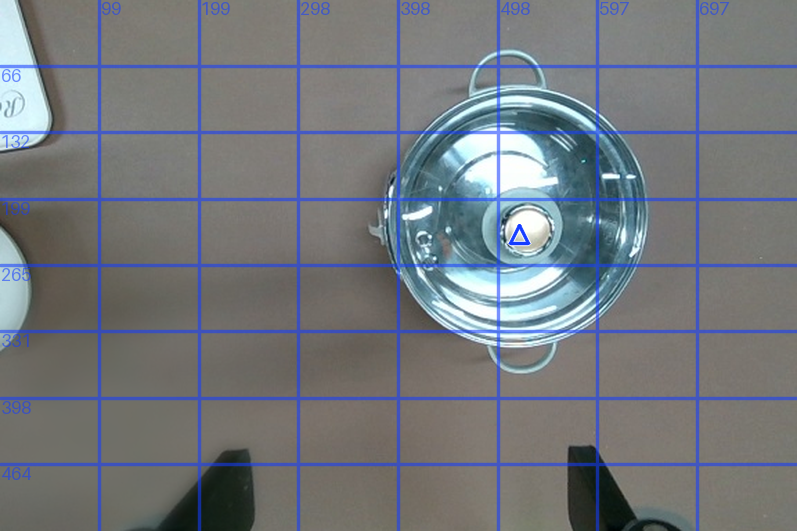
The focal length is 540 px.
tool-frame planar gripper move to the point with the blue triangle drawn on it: right by 7.4 centimetres / up by 5.0 centimetres
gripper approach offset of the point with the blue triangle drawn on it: 28.8 centimetres
